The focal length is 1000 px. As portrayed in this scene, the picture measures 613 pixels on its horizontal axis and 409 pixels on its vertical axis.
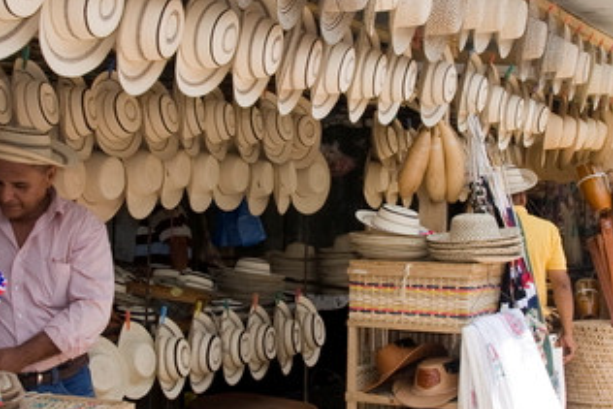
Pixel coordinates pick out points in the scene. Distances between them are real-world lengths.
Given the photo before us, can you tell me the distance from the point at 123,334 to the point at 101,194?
600 millimetres

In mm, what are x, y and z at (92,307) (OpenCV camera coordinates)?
(-608, 291, 2849)

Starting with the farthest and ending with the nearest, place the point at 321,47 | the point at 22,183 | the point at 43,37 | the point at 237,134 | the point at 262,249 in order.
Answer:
the point at 262,249
the point at 237,134
the point at 321,47
the point at 22,183
the point at 43,37

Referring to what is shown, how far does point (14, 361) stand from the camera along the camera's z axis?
2.73 m

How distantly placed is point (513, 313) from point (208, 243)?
199 cm

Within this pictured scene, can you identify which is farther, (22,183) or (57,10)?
(22,183)

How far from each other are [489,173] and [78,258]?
218 centimetres

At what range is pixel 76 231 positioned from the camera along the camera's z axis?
2.94m

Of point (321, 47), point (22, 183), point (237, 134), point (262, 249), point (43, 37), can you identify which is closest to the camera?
point (43, 37)

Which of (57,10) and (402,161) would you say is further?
(402,161)

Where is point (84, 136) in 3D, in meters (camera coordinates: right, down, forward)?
(-0.77, -0.24, 3.49)

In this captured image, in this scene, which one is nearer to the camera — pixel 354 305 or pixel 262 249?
pixel 354 305

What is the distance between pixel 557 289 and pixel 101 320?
2513mm

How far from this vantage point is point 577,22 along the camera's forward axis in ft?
17.9

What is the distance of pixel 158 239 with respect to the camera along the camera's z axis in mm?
5227

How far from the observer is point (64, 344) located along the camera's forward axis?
2749 mm

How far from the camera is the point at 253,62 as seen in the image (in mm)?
3188

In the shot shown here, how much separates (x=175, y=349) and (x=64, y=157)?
1.41 meters

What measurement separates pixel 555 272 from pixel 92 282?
247 cm

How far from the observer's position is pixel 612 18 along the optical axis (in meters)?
5.71

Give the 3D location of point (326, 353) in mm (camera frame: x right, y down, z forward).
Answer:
(135, 993, 6708)

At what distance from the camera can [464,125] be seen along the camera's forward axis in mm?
4615

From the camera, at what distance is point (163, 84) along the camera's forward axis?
3948mm
